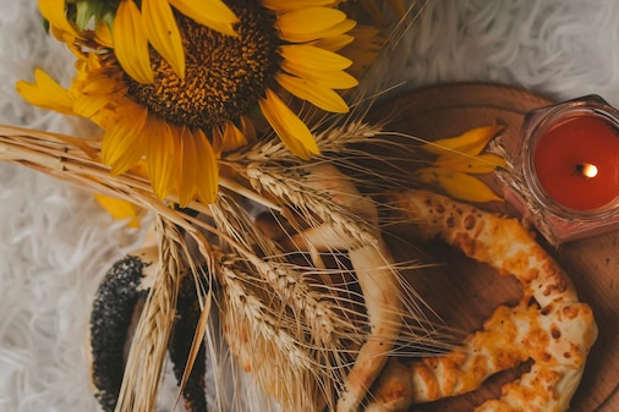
### Could you estimate how far the braided bread ring at column 488, row 347 is from the camera, in meters? Return JSON.
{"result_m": 0.765}

### Could you estimate how far the red candle at column 578, row 169 is from the camera, in meters? Return JSON.
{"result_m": 0.748}

### Could you estimate how far the yellow sunflower petal at column 458, row 185 is from the camera, in meters? Return JSON.
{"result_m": 0.780}

### Could you estimate how far the round wooden board at column 592, row 270 is from the camera, in meters? Return JSON.
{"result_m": 0.776}

### How long is it, the yellow sunflower petal at column 458, row 185, in meters? Return JSON.
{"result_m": 0.060}

### In the real world, how wide is the yellow sunflower petal at column 458, row 185, in meters? Return JSON.
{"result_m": 0.017}

### Now find how far the red candle at column 578, row 169 is from the round wooden board at column 592, row 270. Measure in meters. Return JSON.
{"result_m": 0.074}

